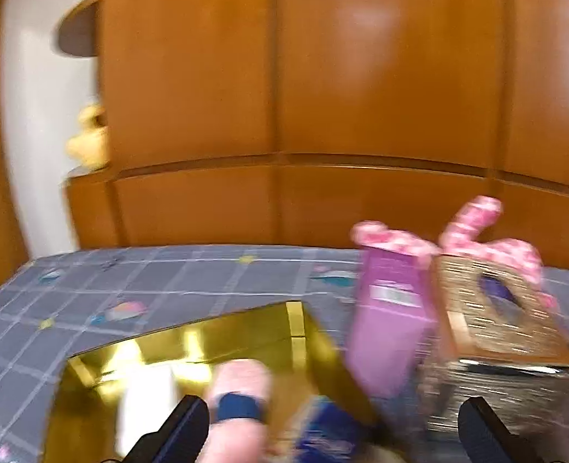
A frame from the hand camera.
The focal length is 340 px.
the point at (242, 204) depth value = 64.2 centimeters
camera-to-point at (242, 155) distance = 60.9 centimeters
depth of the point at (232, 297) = 46.7 centimeters
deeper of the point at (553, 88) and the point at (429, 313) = The point at (553, 88)
